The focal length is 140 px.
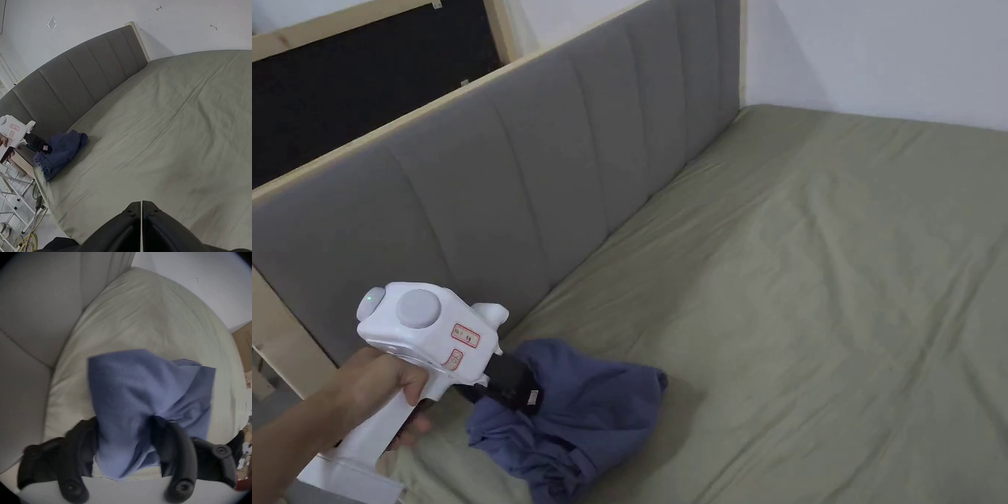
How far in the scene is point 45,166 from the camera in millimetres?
414

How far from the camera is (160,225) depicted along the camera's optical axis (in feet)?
0.215

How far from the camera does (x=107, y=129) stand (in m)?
0.492

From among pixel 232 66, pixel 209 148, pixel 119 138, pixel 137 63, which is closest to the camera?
pixel 209 148

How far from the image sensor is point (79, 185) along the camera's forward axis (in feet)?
1.093

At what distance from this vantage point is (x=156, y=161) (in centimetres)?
28.6

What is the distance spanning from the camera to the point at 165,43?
980 millimetres

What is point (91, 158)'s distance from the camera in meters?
0.397

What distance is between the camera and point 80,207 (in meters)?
0.276

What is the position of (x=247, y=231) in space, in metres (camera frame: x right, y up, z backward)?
(0.161, -0.136, -0.104)

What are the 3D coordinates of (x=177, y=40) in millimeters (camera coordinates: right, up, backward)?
(361, 651, -903)

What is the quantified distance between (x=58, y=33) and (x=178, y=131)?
209.8cm

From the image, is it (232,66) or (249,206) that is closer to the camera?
(249,206)

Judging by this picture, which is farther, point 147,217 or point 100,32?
point 100,32

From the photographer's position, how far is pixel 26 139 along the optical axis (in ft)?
1.457

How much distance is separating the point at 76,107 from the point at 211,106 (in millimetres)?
650

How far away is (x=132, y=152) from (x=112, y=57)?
75.6cm

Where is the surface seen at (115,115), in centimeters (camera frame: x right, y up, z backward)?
(-4.2, 4.0, -54.7)

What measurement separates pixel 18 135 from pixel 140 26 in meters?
1.126

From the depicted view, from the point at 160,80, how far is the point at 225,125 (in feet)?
1.441

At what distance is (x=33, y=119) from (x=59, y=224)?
512 mm

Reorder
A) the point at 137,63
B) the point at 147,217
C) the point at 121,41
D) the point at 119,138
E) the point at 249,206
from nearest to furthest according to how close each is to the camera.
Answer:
the point at 147,217 < the point at 249,206 < the point at 119,138 < the point at 121,41 < the point at 137,63

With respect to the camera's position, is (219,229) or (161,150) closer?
(219,229)
